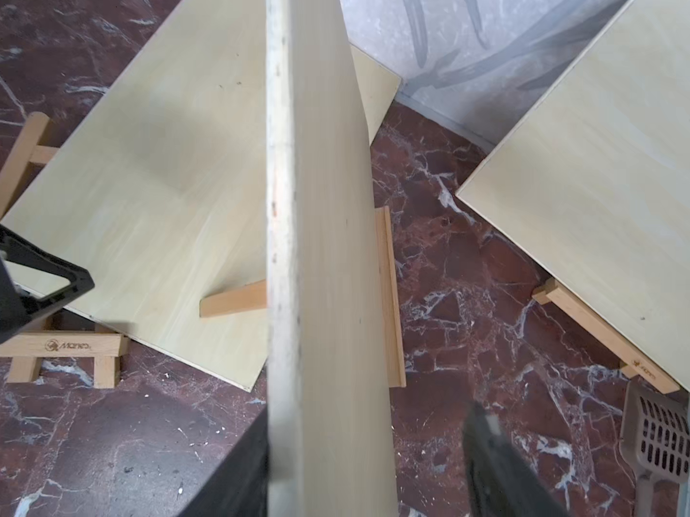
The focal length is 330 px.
Q: Figure out the distance from the fingertips to the wooden easel located at x=41, y=342.
A: About 383 millimeters.
Q: What is the depth gap between the gripper fingertips and the board located at x=664, y=181, along the approach direction only?
A: Looks like 245 millimeters.
Q: Is the board located at x=664, y=181 positioned to the left or right of the gripper in this frame?
A: It's right for the board located at x=664, y=181.
